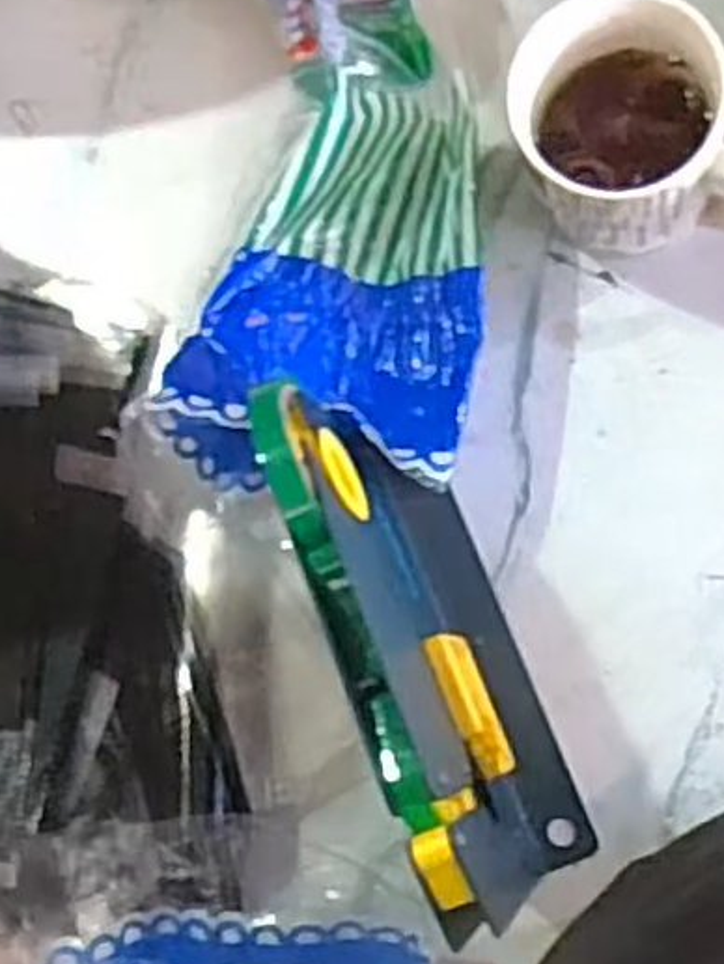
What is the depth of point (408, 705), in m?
0.465
